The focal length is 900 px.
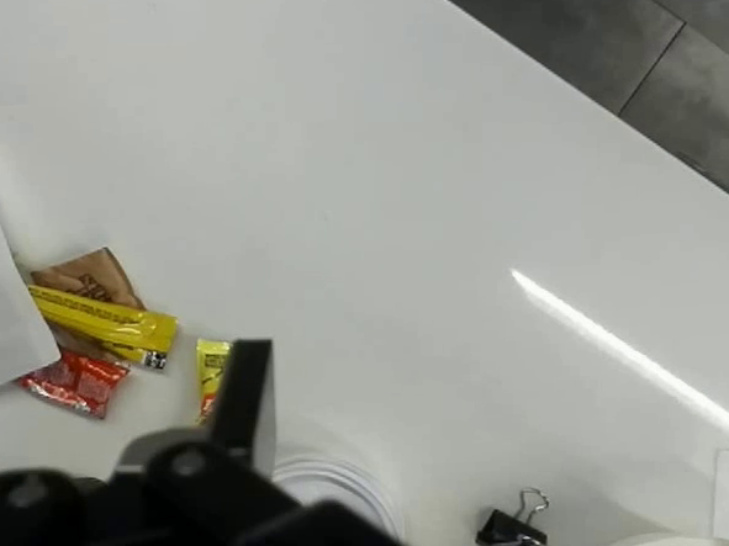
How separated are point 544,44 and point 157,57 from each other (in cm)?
93.1

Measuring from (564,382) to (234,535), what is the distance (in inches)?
15.49

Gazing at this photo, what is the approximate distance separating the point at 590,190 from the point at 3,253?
28.9cm

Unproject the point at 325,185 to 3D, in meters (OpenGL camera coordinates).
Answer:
(-0.020, 0.044, -0.447)

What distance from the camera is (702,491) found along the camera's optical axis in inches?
19.16

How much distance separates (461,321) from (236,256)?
119 mm

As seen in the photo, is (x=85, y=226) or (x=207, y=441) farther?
(x=85, y=226)

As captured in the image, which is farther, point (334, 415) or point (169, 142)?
point (334, 415)

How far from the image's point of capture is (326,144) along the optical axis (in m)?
0.442

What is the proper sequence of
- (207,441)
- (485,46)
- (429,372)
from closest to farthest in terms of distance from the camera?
1. (207,441)
2. (485,46)
3. (429,372)

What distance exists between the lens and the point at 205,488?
111mm

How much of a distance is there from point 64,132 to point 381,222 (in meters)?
0.163

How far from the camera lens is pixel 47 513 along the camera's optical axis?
0.340 ft

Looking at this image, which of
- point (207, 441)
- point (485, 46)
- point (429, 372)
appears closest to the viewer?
point (207, 441)

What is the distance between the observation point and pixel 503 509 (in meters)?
0.489

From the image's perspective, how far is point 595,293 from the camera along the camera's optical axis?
45.9 cm

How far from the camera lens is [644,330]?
464 millimetres

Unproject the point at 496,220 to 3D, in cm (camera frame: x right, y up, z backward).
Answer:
(6.5, 2.6, -45.0)

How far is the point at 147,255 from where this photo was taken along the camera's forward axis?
0.457 m

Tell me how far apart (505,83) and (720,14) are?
969 mm

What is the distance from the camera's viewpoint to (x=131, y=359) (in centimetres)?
45.9

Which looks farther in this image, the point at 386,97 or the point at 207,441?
the point at 386,97

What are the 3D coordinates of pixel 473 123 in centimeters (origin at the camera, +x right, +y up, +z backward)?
(5.2, 7.3, -43.9)
